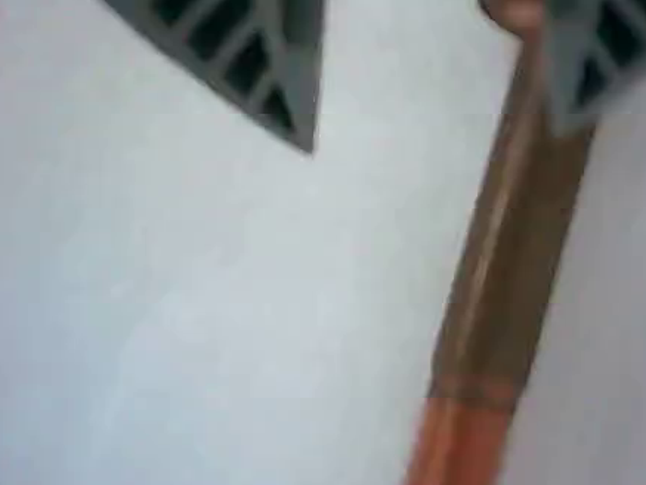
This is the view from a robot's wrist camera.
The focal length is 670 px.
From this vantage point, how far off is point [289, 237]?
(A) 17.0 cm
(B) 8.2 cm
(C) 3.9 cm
A

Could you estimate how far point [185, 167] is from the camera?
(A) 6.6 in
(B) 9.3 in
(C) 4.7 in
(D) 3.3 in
A

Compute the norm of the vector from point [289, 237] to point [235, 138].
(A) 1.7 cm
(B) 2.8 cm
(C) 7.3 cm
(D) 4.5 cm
B

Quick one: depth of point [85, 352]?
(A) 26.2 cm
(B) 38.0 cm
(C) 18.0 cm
C

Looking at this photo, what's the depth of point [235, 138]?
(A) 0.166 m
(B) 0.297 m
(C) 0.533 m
A

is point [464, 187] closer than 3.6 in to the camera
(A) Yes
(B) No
B

